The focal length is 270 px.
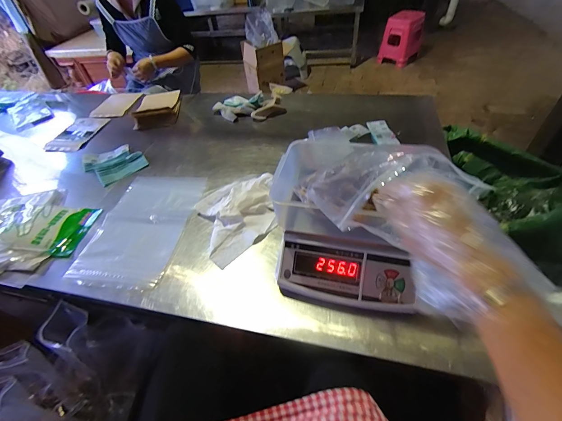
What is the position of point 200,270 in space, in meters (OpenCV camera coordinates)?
(-0.181, 0.135, 0.616)

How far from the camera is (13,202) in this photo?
0.77 metres

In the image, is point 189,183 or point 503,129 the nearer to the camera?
point 189,183

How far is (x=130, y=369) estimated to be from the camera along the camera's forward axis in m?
0.70

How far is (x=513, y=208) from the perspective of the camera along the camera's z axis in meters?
0.87

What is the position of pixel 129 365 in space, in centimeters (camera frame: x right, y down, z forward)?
(-38.7, 39.5, 70.0)

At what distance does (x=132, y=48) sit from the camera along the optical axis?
1487mm

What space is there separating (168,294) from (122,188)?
0.43 metres

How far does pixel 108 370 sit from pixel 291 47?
255.6 centimetres

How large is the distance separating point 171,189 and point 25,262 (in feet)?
1.22

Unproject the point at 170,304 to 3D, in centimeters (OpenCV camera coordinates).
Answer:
(-23.2, 19.7, 57.7)

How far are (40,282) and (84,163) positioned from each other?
44.8cm

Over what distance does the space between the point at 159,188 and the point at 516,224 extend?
3.260 ft

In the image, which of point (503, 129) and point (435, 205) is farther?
point (503, 129)

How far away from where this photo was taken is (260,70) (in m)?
1.87

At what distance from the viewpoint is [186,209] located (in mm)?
752

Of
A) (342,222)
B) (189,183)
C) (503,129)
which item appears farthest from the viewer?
(503,129)

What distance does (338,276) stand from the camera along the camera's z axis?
525 millimetres

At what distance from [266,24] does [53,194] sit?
2023mm

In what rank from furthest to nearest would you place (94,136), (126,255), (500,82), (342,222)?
(500,82) → (94,136) → (126,255) → (342,222)

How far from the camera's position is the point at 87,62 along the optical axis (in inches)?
87.55

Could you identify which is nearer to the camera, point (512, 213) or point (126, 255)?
point (126, 255)

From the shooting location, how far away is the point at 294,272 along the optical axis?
1.782 feet
